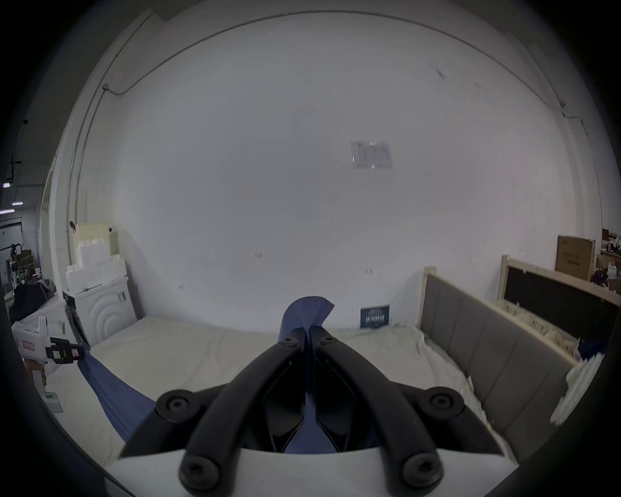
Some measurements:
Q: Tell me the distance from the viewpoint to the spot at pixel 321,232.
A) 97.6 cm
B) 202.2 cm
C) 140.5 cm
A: A) 97.6 cm
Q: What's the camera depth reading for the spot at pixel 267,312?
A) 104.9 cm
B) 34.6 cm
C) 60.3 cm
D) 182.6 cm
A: A) 104.9 cm
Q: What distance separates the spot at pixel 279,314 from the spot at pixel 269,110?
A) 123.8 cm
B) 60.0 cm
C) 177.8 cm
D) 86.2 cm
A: A) 123.8 cm
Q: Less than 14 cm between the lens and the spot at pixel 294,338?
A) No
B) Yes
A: B) Yes
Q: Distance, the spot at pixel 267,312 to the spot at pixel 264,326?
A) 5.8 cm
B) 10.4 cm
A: B) 10.4 cm
